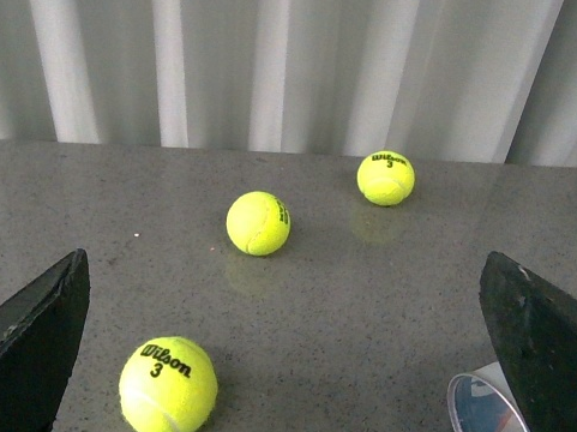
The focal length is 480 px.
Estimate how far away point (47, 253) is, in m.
0.498
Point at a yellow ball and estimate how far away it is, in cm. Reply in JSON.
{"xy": [169, 385], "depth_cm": 31.5}
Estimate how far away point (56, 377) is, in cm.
8.6
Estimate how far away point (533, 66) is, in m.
0.625
